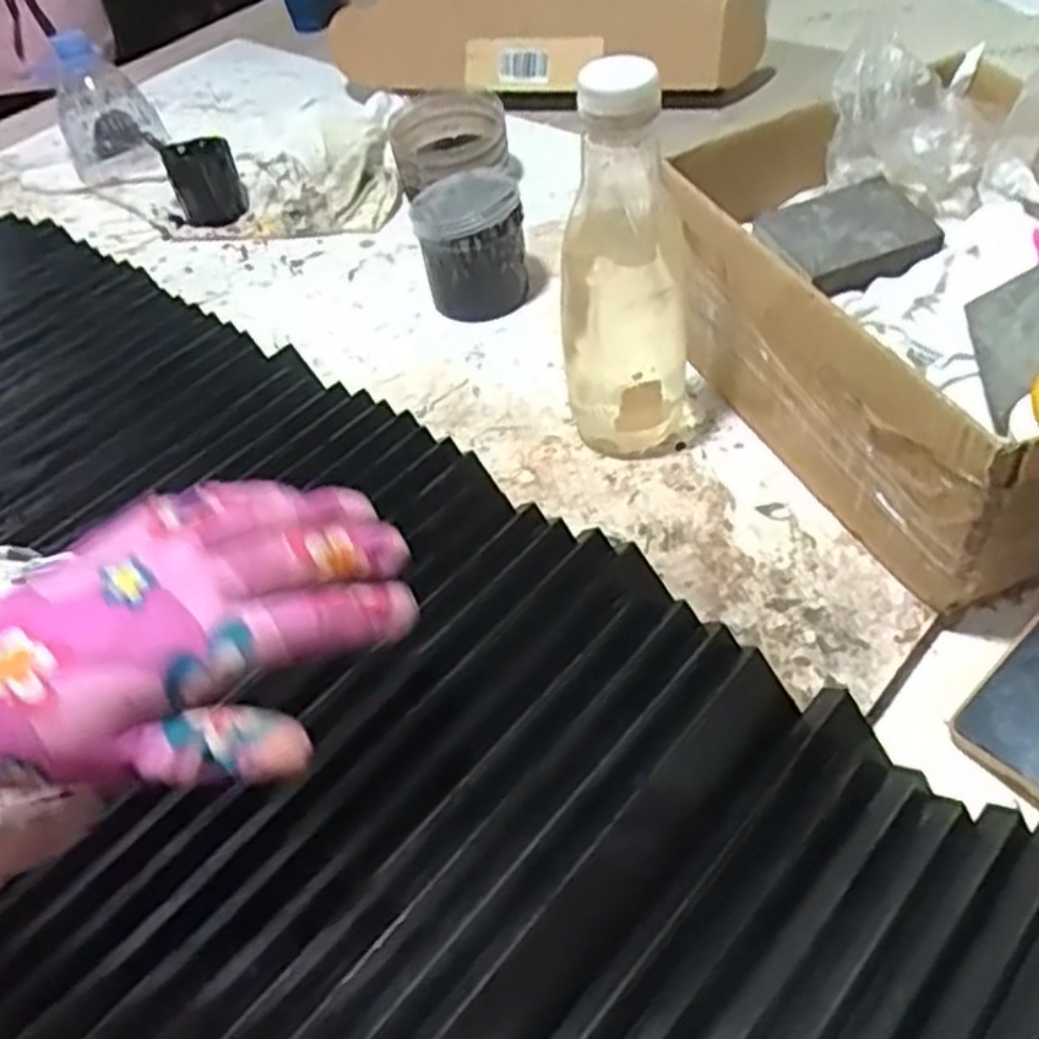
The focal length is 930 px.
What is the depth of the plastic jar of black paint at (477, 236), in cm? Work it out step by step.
Edges: (470, 171), (469, 323)
Actual size ≈ 11.7 cm
Size in the image = √((470 - 469)² + (323 - 171)²) = 152 px
Depth = focal length × actual size / size in the image = 930 × 11.7 / 152 = 71.6 cm
